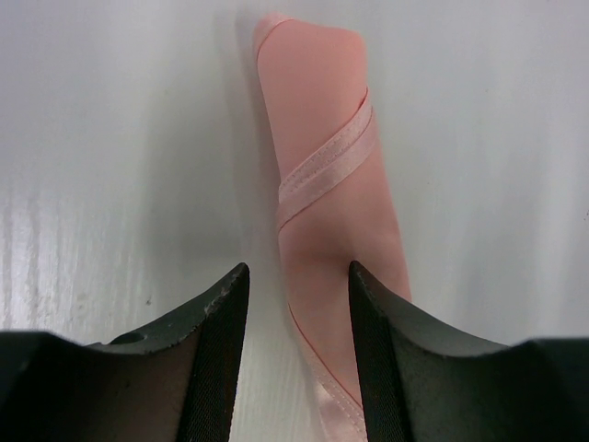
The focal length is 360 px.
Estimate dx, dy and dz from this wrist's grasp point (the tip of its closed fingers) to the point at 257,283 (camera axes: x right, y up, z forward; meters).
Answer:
(-0.017, -0.008, 0.011)

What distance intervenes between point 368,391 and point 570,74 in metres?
0.266

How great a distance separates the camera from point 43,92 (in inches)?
4.81

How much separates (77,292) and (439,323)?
123mm

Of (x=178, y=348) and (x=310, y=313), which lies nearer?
(x=178, y=348)

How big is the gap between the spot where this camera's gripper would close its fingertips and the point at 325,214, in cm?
2.5

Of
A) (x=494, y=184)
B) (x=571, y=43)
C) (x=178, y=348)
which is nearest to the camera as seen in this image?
(x=178, y=348)

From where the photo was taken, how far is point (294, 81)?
145 millimetres

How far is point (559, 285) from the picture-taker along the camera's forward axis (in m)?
0.258

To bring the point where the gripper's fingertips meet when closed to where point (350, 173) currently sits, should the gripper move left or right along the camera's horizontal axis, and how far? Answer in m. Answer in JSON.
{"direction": "right", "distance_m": 0.023}

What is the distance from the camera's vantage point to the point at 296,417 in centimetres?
17.4

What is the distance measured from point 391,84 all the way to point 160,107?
4.45 inches

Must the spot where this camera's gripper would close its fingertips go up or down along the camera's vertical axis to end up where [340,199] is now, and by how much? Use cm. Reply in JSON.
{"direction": "up", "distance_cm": 2.8}

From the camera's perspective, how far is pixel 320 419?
0.590ft

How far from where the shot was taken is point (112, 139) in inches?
5.20

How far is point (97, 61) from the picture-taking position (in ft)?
0.420

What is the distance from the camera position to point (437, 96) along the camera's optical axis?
0.197 metres

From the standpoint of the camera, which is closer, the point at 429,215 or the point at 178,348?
the point at 178,348

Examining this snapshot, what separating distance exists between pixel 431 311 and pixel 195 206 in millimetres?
144

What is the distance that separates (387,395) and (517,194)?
0.666ft

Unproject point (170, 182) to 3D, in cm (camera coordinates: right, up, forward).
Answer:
(-5.1, 1.6, 14.2)

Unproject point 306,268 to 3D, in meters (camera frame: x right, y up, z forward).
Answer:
(0.003, -0.019, 0.153)

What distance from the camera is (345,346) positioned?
15.9cm

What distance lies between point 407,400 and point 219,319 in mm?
49

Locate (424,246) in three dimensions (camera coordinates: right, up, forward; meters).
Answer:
(0.070, -0.013, 0.201)

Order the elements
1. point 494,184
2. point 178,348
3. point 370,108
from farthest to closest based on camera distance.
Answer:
point 494,184, point 370,108, point 178,348

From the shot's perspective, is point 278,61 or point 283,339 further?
point 283,339
